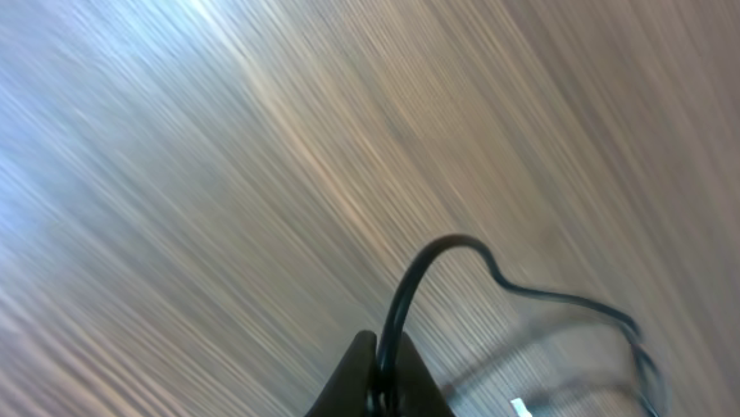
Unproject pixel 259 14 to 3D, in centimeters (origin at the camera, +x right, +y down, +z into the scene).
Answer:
(-5.1, -8.9, 19.3)

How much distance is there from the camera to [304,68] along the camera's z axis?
201 millimetres

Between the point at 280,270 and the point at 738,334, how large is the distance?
334 millimetres

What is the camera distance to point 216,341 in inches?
8.27

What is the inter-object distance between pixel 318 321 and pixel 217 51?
5.53 inches

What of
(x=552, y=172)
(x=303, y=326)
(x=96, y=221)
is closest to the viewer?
(x=96, y=221)

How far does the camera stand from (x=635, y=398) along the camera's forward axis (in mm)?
280

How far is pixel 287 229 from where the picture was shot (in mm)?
210

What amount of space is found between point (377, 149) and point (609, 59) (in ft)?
0.495

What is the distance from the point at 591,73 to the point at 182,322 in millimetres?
260

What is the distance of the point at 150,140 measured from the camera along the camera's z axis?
190 millimetres

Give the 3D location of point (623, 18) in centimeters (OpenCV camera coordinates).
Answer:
(14.9, -11.2, 23.6)

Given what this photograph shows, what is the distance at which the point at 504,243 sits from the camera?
0.239m

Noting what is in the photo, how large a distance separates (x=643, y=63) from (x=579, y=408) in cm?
22.4

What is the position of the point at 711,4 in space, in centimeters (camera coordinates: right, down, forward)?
(21.3, -12.8, 24.9)

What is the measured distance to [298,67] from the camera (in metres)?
0.200

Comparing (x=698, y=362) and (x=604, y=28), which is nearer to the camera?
(x=604, y=28)

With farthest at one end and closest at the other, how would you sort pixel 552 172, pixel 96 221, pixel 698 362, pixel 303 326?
pixel 698 362 → pixel 552 172 → pixel 303 326 → pixel 96 221

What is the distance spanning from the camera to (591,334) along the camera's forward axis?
0.263m

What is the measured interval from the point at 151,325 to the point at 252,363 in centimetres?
5.2

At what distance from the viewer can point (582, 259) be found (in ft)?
0.831

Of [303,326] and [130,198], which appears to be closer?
[130,198]
